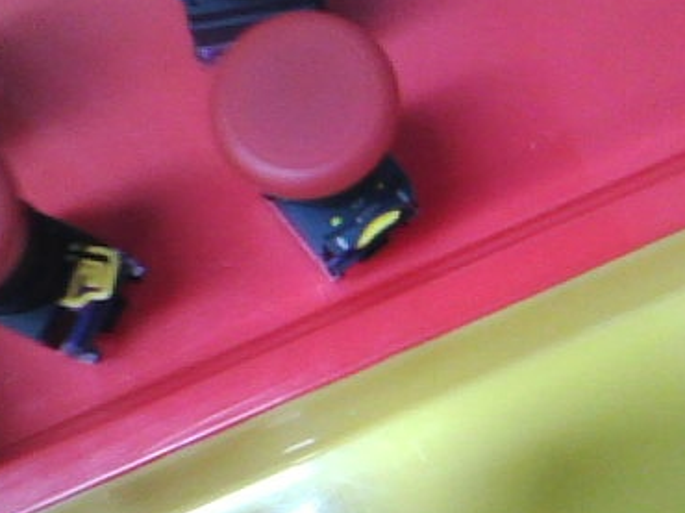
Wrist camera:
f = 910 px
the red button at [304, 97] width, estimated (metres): 0.037
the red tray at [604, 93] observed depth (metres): 0.260
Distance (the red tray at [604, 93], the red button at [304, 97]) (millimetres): 113
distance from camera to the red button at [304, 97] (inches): 7.1
